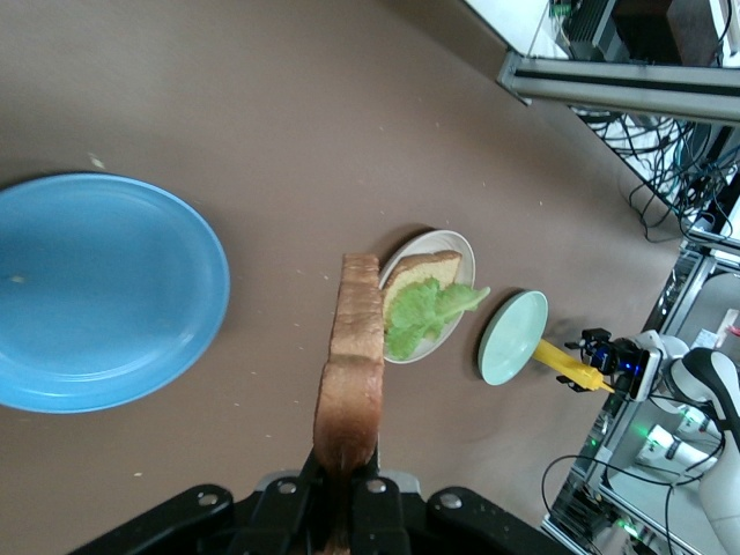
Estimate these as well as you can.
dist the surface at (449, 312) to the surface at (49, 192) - 45.8cm
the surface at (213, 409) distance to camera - 48.6cm
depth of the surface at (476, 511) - 10.4cm
